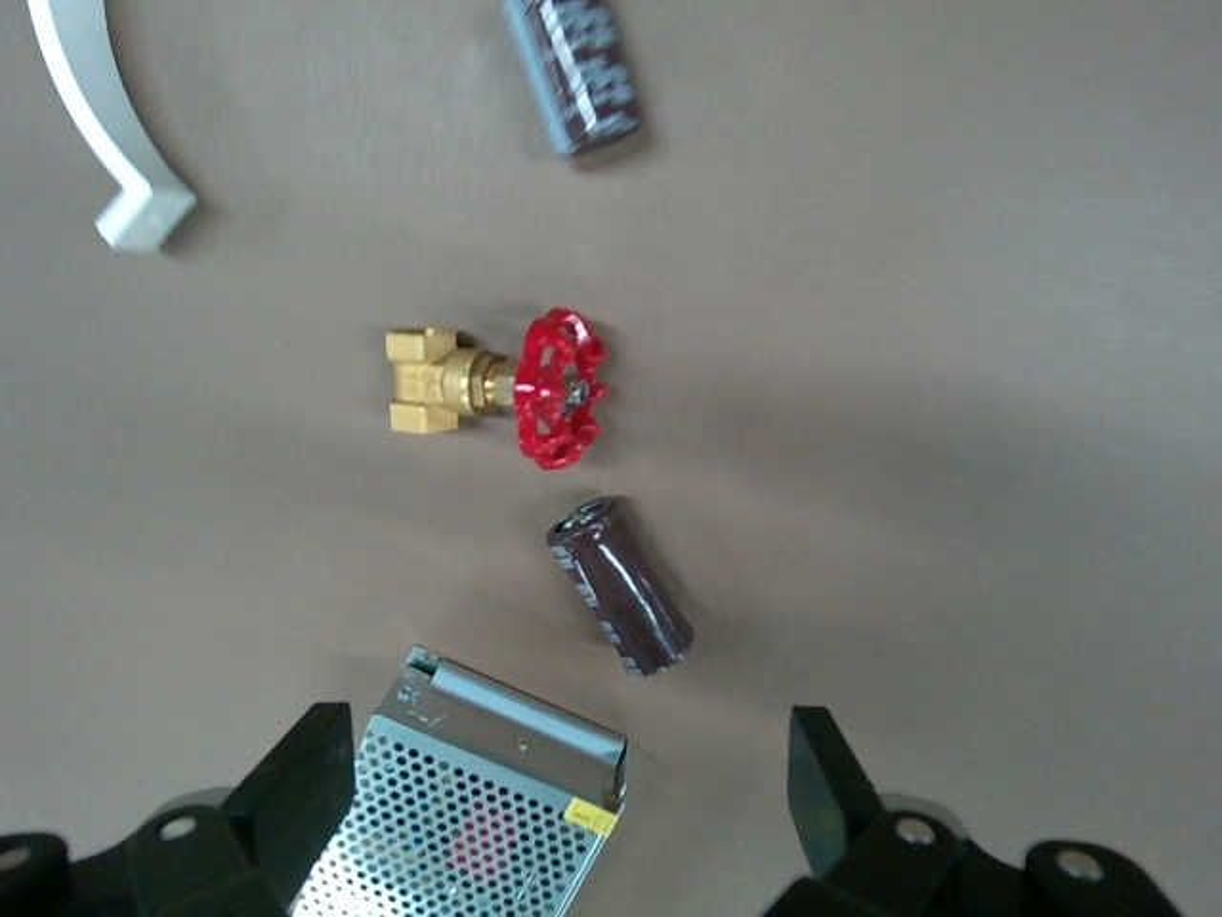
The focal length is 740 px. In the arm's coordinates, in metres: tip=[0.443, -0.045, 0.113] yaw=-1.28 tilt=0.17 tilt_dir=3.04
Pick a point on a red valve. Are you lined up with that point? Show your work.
Red valve: at (558, 390)
Spot straight below the gripper: (605, 579)
Gap right in the image ≈ -0.012 m
Gap up in the image ≈ 0.068 m
Image right, in the arm's axes = (cos(yaw), sin(yaw)) = (cos(-1.28), sin(-1.28)) = (0.287, -0.958)
Image up, in the arm's axes = (-sin(yaw), cos(yaw)) = (0.958, 0.287)
Move = gap right × image right + gap up × image up = -0.012 × (0.287, -0.958) + 0.068 × (0.958, 0.287) = (0.062, 0.031) m
Target = tip + move = (0.443, -0.045) + (0.062, 0.031) = (0.505, -0.014) m
Length of the move = √(0.062² + 0.031²) = 0.069 m
Lined up (within 0.02 m)? 0.069 ≥ 0.02, so no
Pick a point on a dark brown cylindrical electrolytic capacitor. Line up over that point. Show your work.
Dark brown cylindrical electrolytic capacitor: at (596, 545)
Spot straight below the gripper: (605, 579)
Gap right in the image ≈ -0.003 m
Gap up in the image ≈ 0.012 m
Image right, in the arm's axes = (cos(yaw), sin(yaw)) = (cos(-1.28), sin(-1.28)) = (0.287, -0.958)
Image up, in the arm's axes = (-sin(yaw), cos(yaw)) = (0.958, 0.287)
Move = gap right × image right + gap up × image up = -0.003 × (0.287, -0.958) + 0.012 × (0.958, 0.287) = (0.011, 0.006) m
Target = tip + move = (0.443, -0.045) + (0.011, 0.006) = (0.454, -0.039) m
Length of the move = √(0.011² + 0.006²) = 0.013 m
Lined up before the move (within 0.02 m)? 0.013 < 0.02, so yes
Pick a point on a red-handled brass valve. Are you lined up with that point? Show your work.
Red-handled brass valve: at (447, 381)
Spot straight below the gripper: (605, 579)
Gap right in the image ≈ -0.051 m
Gap up in the image ≈ 0.069 m
Image right, in the arm's axes = (cos(yaw), sin(yaw)) = (cos(-1.28), sin(-1.28)) = (0.287, -0.958)
Image up, in the arm's axes = (-sin(yaw), cos(yaw)) = (0.958, 0.287)
Move = gap right × image right + gap up × image up = -0.051 × (0.287, -0.958) + 0.069 × (0.958, 0.287) = (0.051, 0.069) m
Target = tip + move = (0.443, -0.045) + (0.051, 0.069) = (0.494, 0.024) m
Length of the move = √(0.051² + 0.069²) = 0.086 m
Lined up (within 0.02 m)? 0.086 ≥ 0.02, so no
